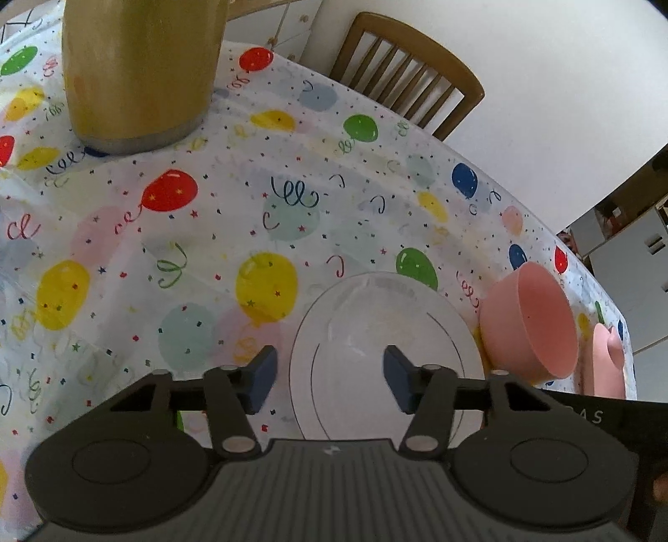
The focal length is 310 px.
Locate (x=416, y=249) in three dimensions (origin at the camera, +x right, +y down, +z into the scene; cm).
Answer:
(7.6, -2.4, 26.8)

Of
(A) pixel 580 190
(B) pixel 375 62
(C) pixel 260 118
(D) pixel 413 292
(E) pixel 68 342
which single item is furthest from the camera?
(A) pixel 580 190

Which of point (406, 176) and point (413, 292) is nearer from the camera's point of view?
point (413, 292)

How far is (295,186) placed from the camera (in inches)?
9.65

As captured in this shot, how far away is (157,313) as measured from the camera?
0.532ft

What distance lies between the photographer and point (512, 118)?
83.7 cm

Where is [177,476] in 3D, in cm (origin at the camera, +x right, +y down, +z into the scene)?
(-2.9, 3.8, 4.5)

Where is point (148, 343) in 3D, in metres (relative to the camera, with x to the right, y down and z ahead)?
(-0.104, 0.037, 0.154)

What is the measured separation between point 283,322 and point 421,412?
5.23 inches

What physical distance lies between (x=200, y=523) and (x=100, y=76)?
0.834 ft

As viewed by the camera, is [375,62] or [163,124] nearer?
[163,124]

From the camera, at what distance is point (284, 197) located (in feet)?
0.776

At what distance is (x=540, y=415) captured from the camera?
60 millimetres

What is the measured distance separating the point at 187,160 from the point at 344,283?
0.151m

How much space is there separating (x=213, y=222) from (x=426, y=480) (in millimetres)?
197

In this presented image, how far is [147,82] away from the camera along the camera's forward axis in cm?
16.3

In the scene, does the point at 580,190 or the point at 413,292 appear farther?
the point at 580,190

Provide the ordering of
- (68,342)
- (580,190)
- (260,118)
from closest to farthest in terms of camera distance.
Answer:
1. (68,342)
2. (260,118)
3. (580,190)

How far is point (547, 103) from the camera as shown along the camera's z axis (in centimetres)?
73.4

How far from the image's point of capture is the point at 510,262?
0.328 m

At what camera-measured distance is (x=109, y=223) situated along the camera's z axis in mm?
166

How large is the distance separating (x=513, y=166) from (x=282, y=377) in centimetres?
117.9

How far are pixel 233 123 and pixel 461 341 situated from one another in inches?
10.92
